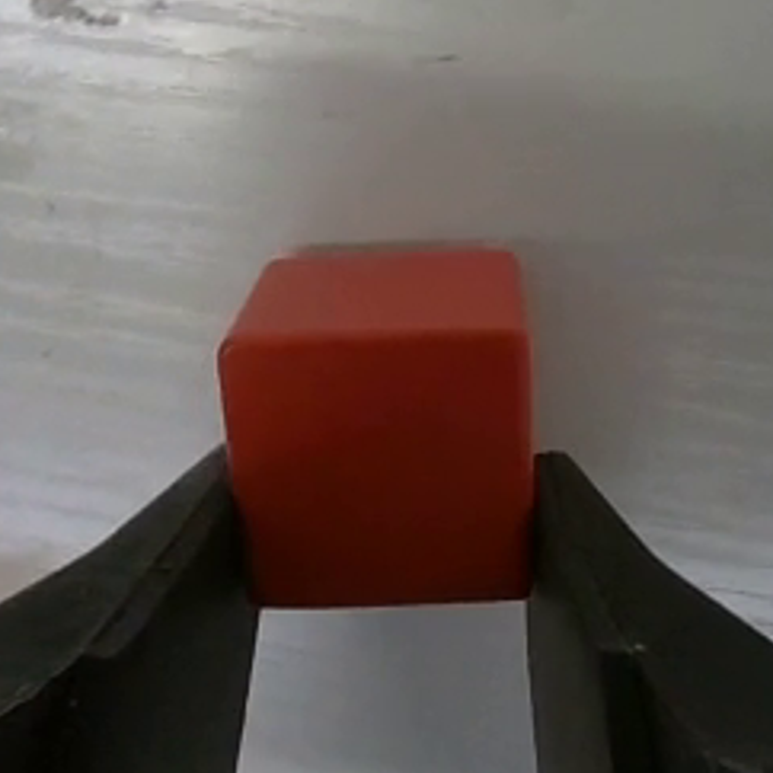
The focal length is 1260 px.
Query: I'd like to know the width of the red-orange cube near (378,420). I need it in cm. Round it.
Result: 3
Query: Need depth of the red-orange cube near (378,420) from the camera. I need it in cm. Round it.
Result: 13
